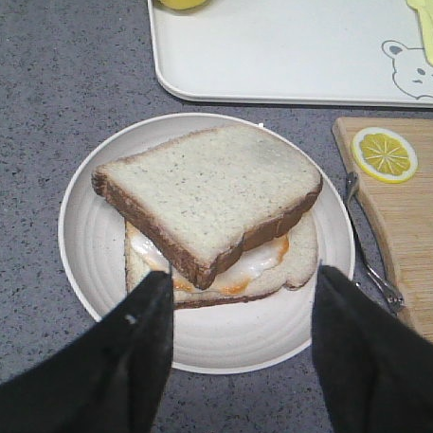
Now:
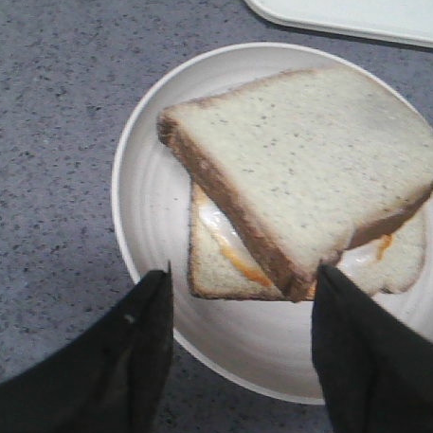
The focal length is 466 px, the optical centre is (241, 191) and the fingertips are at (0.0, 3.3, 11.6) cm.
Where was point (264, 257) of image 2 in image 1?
[177, 259]
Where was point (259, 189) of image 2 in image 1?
[171, 213]
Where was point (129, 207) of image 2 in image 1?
[75, 250]
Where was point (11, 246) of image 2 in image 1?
out of view
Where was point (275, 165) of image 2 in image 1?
[184, 196]
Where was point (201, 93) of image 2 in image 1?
[127, 154]
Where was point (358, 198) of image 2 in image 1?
[249, 211]
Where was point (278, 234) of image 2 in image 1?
[185, 240]
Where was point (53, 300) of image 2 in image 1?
[16, 331]
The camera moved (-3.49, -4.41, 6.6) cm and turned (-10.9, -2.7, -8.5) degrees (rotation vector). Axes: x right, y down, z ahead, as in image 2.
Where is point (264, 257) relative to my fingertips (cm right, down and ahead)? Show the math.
In image 1: (177, 259)
Lens distortion: small
Corrected for the turn = (177, 259) rotated by (10.9, 2.7, 8.5) degrees = (197, 162)
Shift in y = 162 - 257 = -95 px
Pixels from centre = 162 - 191 = -29 px
Depth = (focal length * move down - pixels from centre * move ahead) / shift = (466 * (-4.41) - (-29) * 6.6) / (-95) = (-2055.06 - (-191.4)) / (-95) = -1863.66 / (-95) = 19.6 cm
Right of the camera = (x - centre x) * depth / focal length = (264 - 241) * 19.6 / 466 = 1.0 cm
Down from the camera = (y - centre y) * depth / focal length = (257 - 191) * 19.6 / 466 = 2.8 cm
From the fingertips = (right, down, depth) - fingertips = (1.0, 2.8, 19.6) - (0.0, 3.3, 11.6) = (1.0, -0.5, 8.0) cm
Between the fingers? no
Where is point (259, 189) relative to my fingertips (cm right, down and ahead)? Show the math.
In image 1: (171, 213)
Lens distortion: small
Corrected for the turn = (171, 213) rotated by (10.9, 2.7, 8.5) degrees = (197, 115)
Shift in y = 115 - 189 = -74 px
Pixels from centre = 115 - 191 = -76 px
Depth = (focal length * move down - pixels from centre * move ahead) / shift = (466 * (-4.41) - (-76) * 6.6) / (-74) = (-2055.06 - (-501.6)) / (-74) = -1553.46 / (-74) = 21.0 cm
Right of the camera = (x - centre x) * depth / focal length = (259 - 241) * 21.0 / 466 = 0.8 cm
Down from the camera = (y - centre y) * depth / focal length = (189 - 191) * 21.0 / 466 = -0.1 cm
From the fingertips = (right, down, depth) - fingertips = (0.8, -0.1, 21.0) - (0.0, 3.3, 11.6) = (0.8, -3.4, 9.4) cm
Between the fingers? no
